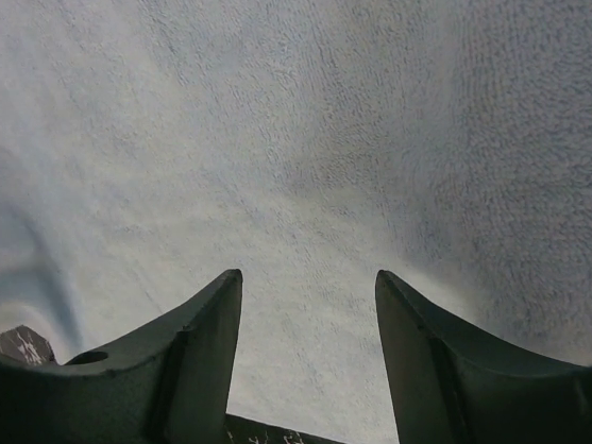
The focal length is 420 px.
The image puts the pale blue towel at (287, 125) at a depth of 17 centimeters.
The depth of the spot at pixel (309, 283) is 21 centimeters.
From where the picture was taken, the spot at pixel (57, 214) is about 32 centimeters away.
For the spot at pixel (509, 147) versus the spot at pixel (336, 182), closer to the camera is the spot at pixel (509, 147).
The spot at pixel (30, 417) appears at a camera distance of 4 centimeters.
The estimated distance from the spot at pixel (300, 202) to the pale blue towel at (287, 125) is 3 centimeters.
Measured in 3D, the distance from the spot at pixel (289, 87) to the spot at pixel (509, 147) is 8 centimeters.
